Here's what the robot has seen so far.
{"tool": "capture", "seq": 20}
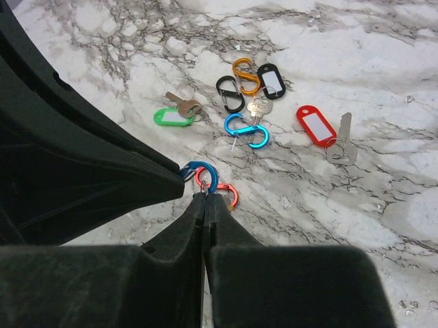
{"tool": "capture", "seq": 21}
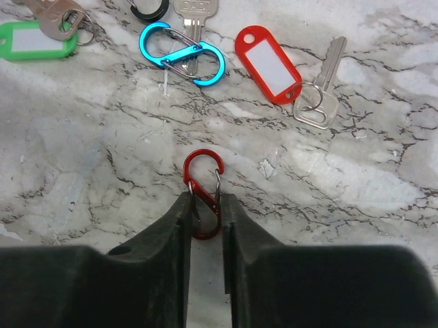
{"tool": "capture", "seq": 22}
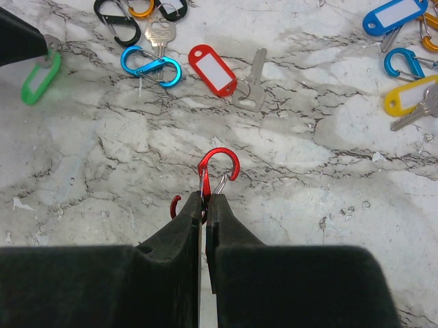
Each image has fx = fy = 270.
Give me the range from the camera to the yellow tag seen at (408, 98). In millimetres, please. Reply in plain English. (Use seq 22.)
Estimated at 204 millimetres.
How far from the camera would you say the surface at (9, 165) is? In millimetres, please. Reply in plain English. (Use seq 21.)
It's roughly 156 millimetres from the lens.
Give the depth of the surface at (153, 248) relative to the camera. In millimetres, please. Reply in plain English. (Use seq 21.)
75 millimetres or so.
